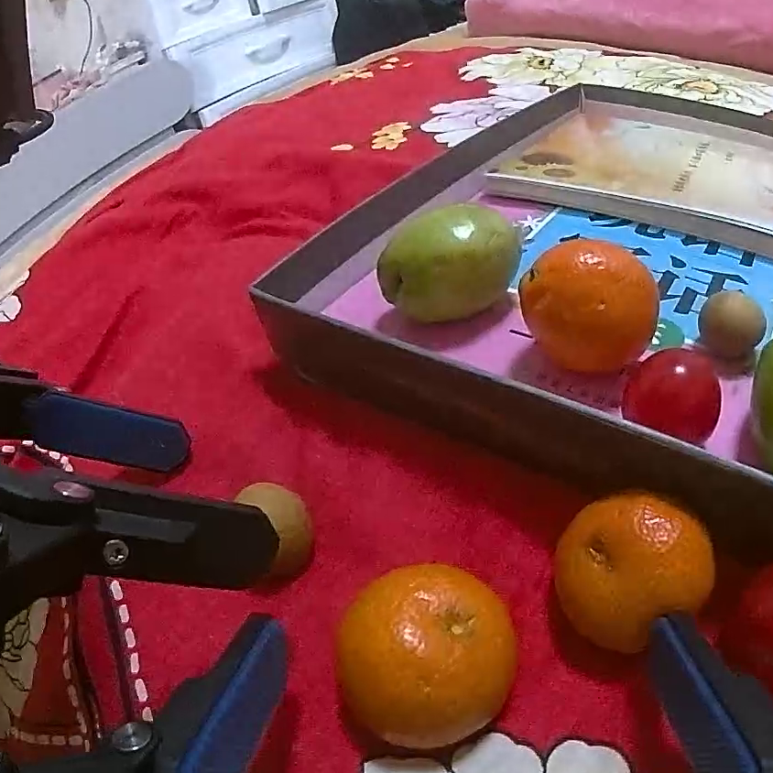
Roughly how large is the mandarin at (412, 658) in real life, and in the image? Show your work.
Actual span ≈ 3.9 cm
Edges: (335, 658), (517, 658)
Span in the image = 517 - 335 = 182 px
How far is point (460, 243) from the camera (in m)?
0.17
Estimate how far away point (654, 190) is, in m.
0.24
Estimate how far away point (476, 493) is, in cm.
15.8
